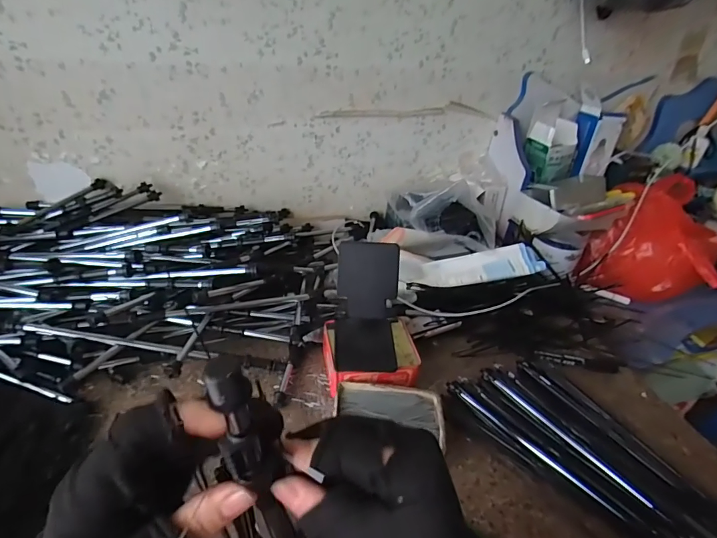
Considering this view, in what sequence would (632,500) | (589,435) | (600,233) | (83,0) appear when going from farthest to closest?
(600,233) > (83,0) > (589,435) > (632,500)

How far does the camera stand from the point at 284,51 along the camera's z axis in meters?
0.687

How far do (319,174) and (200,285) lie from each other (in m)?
0.360

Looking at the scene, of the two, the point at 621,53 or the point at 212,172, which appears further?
the point at 621,53

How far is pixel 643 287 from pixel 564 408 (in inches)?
17.33

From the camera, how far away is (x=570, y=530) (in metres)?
0.441

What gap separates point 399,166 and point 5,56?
0.648m

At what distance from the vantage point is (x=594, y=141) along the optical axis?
0.869 metres

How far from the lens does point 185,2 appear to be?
611 mm

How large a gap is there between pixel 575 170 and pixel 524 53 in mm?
266

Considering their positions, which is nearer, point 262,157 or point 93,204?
point 93,204

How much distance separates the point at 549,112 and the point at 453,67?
235 millimetres

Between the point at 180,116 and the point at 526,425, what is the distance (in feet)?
2.267

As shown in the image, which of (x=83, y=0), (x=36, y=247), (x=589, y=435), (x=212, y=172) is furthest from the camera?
(x=212, y=172)

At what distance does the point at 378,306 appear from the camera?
1.793 ft

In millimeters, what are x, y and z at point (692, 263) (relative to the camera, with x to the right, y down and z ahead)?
(607, -9, 774)

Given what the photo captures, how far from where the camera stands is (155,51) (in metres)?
0.632

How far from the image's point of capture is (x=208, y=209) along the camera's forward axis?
0.769 metres

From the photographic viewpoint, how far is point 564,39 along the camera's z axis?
0.830 metres

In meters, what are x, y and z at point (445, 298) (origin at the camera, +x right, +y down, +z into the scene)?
(0.147, 0.049, 0.716)

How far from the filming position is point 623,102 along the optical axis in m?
0.937

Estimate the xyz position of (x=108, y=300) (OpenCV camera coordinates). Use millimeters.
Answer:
(-338, 42, 566)
